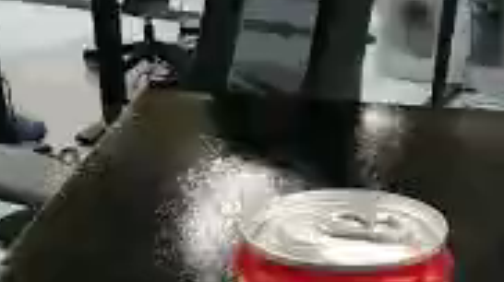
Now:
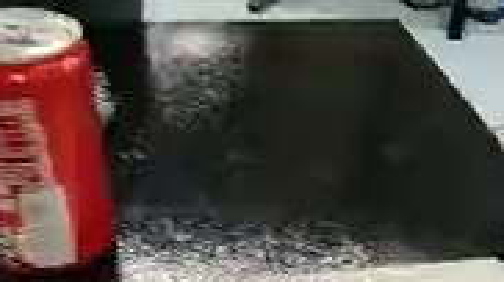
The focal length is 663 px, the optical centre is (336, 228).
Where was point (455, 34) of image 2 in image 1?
out of view
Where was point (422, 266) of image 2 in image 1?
out of view
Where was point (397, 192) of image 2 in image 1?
out of view
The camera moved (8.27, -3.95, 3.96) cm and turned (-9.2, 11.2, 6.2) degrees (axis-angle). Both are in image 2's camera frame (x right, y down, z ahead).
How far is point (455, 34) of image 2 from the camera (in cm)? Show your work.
In image 1: out of view, so can't triangulate
Depth ≈ 293.8 cm
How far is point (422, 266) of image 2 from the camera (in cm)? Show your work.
In image 1: out of view, so can't triangulate
Depth ≈ 32.5 cm
